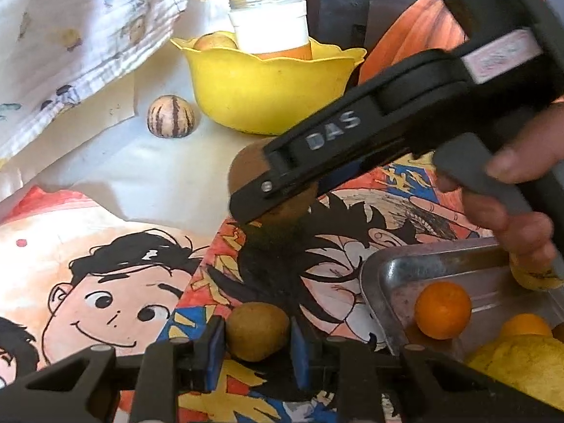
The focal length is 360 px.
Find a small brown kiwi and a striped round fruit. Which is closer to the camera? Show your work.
Small brown kiwi: at (255, 326), depth ≈ 14.1 cm
Striped round fruit: at (171, 116), depth ≈ 35.6 cm
Compare the depths: 14.1 < 35.6
Answer: small brown kiwi
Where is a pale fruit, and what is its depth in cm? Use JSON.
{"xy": [534, 364], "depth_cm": 10.9}
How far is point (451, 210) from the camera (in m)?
0.272
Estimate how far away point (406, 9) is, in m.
0.573
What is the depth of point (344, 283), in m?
0.214
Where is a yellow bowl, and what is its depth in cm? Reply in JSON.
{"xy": [244, 91], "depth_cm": 33.4}
